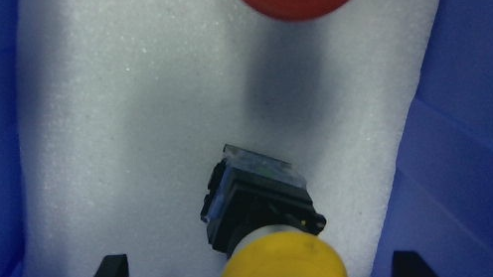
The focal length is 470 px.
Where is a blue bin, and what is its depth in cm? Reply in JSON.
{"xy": [462, 206], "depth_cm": 17.8}
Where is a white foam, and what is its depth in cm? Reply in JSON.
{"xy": [149, 69], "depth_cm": 21.1}
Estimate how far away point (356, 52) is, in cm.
21.3
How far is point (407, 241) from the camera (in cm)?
21.3
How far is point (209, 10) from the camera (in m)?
0.21
